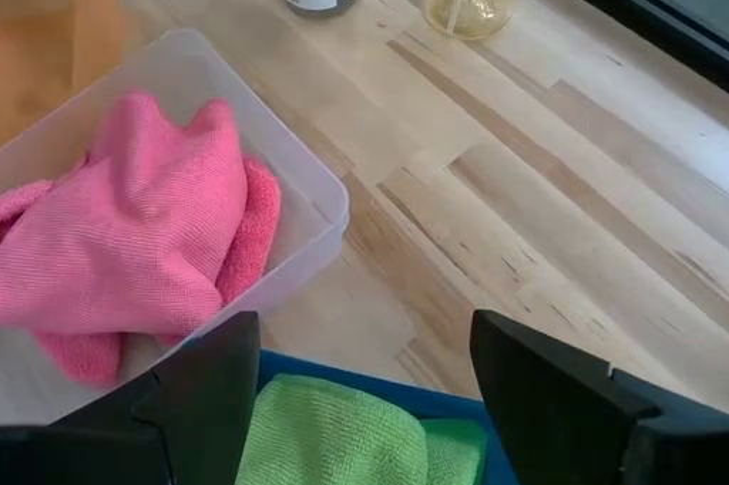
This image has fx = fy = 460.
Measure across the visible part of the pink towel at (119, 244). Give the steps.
True size ≈ 16.6 cm
Endpoints: (15, 326), (240, 150)
Size in pixels = √((240 - 15)² + (326 - 150)²) = 286 px
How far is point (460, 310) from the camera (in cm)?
30.0
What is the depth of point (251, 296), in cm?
25.5
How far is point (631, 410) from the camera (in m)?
0.061
